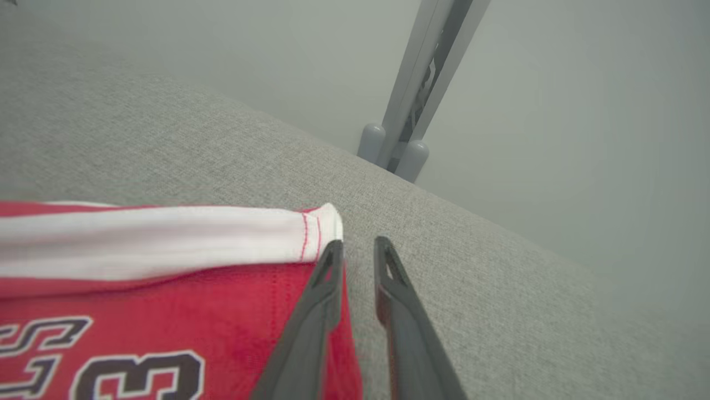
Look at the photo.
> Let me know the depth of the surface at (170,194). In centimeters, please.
16.0 centimetres
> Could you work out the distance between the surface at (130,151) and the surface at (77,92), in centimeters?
7.5 centimetres
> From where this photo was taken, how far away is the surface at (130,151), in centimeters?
17.2 centimetres
